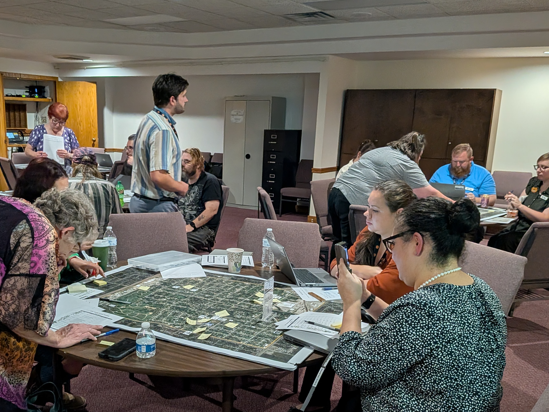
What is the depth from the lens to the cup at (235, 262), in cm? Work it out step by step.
Edges: (235, 247), (235, 273)
Physical size parallel to the image plane ≈ 13.5 cm
Size in pixels = 273 - 247 = 26 px
Focal length ≈ 570 px
Distance from the camera = focal length * physical size / size in pixels = 570 * 13.5 / 26 = 296.0 cm
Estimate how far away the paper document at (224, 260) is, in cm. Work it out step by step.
Edges: (201, 260), (253, 261)
Physical size parallel to the image plane ≈ 28.5 cm
Size in pixels = sqrt((253 - 201)^2 + (261 - 260)^2) = 52 px
Distance from the camera = focal length * physical size / size in pixels = 570 * 28.5 / 52 = 312.4 cm
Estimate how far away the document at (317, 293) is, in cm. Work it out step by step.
Edges: (292, 288), (341, 298)
Physical size parallel to the image plane ≈ 24.9 cm
Size in pixels = sqrt((341 - 292)^2 + (298 - 288)^2) = 50 px
Distance from the camera = focal length * physical size / size in pixels = 570 * 24.9 / 50 = 283.9 cm
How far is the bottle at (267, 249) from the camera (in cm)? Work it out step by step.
Edges: (269, 228), (267, 269)
Physical size parallel to the image plane ≈ 22.6 cm
Size in pixels = sqrt((269 - 267)^2 + (269 - 228)^2) = 41 px
Distance from the camera = focal length * physical size / size in pixels = 570 * 22.6 / 41 = 314.2 cm
